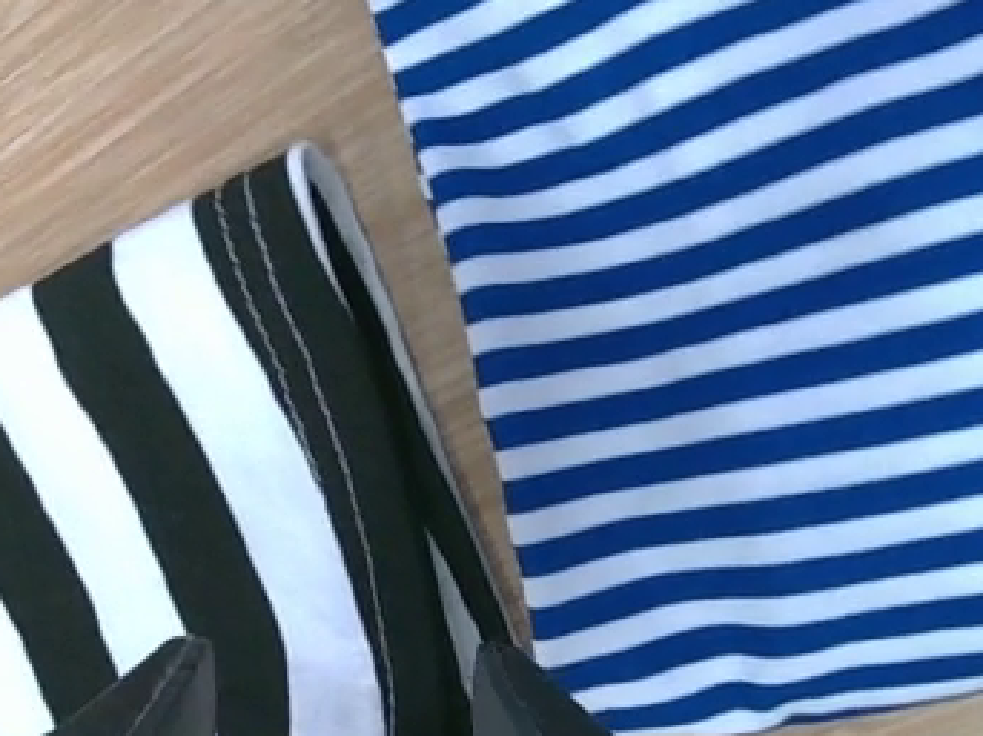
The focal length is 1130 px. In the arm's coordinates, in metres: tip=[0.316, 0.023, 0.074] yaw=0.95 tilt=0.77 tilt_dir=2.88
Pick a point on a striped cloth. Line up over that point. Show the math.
Striped cloth: at (846, 167)
Going straight down, the gripper lands at: (432, 598)
Offset right in the picture ≈ 0.061 m
Offset up in the picture ≈ 0.066 m
Picture right, in the arm's axes = (cos(yaw), sin(yaw)) = (cos(0.95), sin(0.95)) = (0.582, 0.813)
Picture up, in the arm's axes = (-sin(yaw), cos(yaw)) = (-0.813, 0.582)
Move = offset right × picture right + offset up × picture up = 0.061 × (0.582, 0.813) + 0.066 × (-0.813, 0.582) = (-0.018, 0.088) m
Target = tip + move = (0.316, 0.023) + (-0.018, 0.088) = (0.298, 0.111) m
Length of the move = √((-0.018)² + 0.088²) = 0.090 m
Lined up before the move (within 0.02 m)? 0.090 ≥ 0.02, so no
